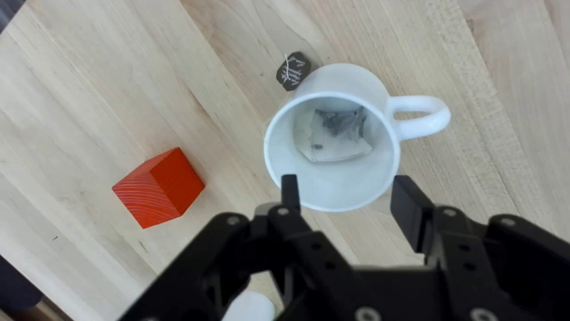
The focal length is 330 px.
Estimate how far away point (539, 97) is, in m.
0.23
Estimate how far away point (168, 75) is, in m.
0.29
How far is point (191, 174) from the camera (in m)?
0.33
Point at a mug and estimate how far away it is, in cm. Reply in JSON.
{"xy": [341, 185], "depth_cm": 21.8}
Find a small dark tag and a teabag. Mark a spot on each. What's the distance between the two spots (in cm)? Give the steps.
Small dark tag: at (294, 70), depth ≈ 26.0 cm
Teabag: at (329, 141), depth ≈ 24.6 cm
Difference in the image plane ≈ 6.3 cm
Depth difference = 26.0 - 24.6 = 1.4 cm
Straight-line distance = √(difference in the image plane² + depth difference²) = √(6.3² + 1.4²) = 6.5 cm
